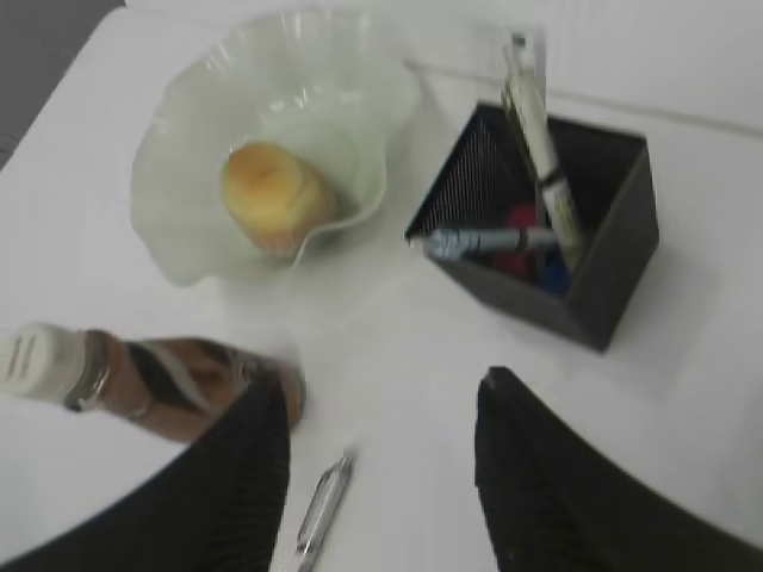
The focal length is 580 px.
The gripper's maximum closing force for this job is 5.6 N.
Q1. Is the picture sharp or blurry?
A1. Rather blurry

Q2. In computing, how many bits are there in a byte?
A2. Eight

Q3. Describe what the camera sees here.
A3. A white tabletop holds a pale, wavy-edged bowl with a golden-brown bread-like item in it, and a black open box with pens and other items. A brown bottle with a white cap lies on its side, and a slim pen-like object rests on the table. Two dark gripper fingers reach in from the bottom edge.

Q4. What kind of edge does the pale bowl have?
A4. A wavy, ruffled edge

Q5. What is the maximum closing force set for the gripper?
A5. 5.6 N

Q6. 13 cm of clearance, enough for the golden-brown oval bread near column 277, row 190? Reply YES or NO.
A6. YES

